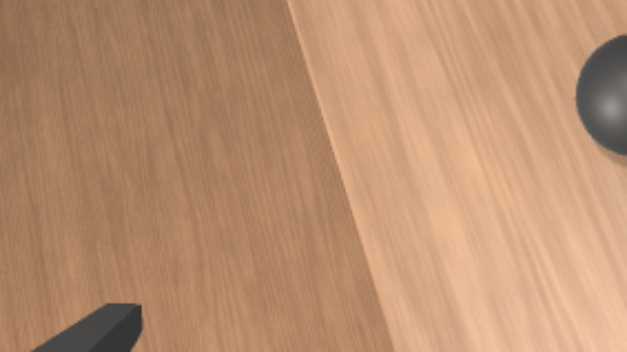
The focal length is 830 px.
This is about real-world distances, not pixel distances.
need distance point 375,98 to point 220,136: 1215mm
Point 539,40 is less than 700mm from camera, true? yes
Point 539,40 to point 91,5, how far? 1568mm
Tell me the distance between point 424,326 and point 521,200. 55mm
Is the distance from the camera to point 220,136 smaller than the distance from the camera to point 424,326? no
